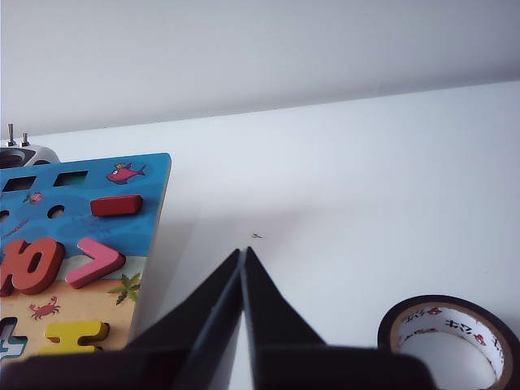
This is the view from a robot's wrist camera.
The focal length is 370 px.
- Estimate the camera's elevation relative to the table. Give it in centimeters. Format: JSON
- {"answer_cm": 19}
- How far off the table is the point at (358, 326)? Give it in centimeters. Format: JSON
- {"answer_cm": 0}
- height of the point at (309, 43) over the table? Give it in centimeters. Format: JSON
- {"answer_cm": 8}
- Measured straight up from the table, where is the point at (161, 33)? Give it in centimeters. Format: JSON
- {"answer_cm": 12}
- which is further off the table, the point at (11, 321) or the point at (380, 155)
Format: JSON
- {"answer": "point at (11, 321)"}
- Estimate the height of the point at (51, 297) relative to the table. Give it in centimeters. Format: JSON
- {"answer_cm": 3}
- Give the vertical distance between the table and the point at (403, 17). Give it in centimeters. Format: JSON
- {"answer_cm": 10}
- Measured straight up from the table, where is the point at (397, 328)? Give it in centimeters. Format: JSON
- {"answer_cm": 2}
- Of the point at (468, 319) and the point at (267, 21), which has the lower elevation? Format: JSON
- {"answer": "point at (468, 319)"}
